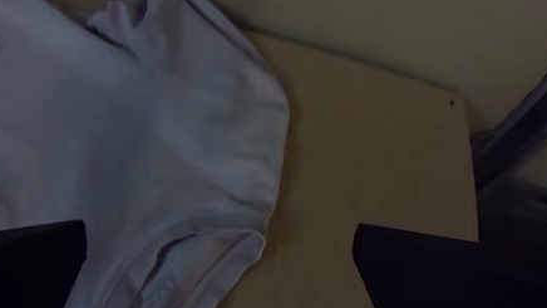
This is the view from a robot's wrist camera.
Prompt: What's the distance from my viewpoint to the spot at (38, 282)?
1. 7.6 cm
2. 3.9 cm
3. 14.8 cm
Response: 1

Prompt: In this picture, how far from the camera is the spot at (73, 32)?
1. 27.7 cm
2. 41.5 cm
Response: 2

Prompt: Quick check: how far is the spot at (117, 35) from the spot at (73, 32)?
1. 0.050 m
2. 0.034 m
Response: 1

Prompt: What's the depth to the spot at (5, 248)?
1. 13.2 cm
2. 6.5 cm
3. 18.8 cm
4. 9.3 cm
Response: 2

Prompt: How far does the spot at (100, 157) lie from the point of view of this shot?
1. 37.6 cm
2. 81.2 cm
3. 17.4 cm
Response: 1

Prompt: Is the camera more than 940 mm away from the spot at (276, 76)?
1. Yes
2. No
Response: 2

